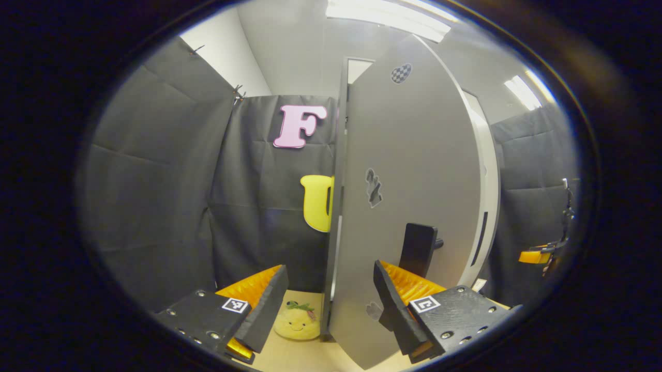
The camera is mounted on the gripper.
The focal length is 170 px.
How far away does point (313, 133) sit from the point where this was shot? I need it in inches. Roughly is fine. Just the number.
17

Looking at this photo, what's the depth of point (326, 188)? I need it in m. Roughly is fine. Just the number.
0.41

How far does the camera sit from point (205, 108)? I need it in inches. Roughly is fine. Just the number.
12

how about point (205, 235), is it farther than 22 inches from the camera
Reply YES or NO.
NO

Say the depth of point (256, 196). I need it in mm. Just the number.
383

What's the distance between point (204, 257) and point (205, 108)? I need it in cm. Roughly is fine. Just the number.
44

